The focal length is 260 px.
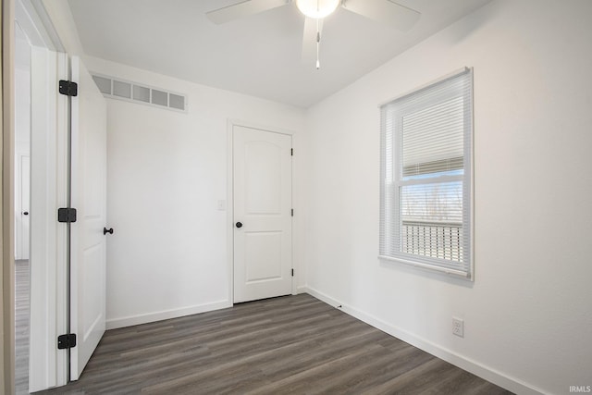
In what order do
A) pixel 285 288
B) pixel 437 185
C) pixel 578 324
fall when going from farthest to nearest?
1. pixel 285 288
2. pixel 437 185
3. pixel 578 324

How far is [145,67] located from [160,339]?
2.61 meters

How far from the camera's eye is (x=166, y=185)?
280cm

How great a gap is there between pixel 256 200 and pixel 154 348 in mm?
1837

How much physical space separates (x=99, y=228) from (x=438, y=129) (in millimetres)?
2918

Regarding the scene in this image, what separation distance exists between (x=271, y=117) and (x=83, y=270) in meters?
2.55

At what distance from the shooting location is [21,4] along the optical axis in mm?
1262

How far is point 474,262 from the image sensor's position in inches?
72.6

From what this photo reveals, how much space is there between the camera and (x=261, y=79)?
9.42 feet

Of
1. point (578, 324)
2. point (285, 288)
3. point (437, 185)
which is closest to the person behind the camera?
point (578, 324)

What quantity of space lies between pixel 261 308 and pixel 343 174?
184cm

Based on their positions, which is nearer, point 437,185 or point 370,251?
point 437,185

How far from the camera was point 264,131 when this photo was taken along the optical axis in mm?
3424

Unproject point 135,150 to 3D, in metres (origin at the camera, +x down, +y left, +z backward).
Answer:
(-0.48, 1.62, -2.65)

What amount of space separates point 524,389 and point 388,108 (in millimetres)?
2283

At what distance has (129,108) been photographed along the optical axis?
2631mm

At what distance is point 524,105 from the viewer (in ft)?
5.33

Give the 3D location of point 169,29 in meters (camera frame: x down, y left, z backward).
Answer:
(-1.33, 1.00, -2.07)

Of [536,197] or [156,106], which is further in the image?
[156,106]

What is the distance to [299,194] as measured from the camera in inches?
146

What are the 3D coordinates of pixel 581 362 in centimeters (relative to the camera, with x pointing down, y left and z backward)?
(88, -152, -140)

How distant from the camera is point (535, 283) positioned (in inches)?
61.7
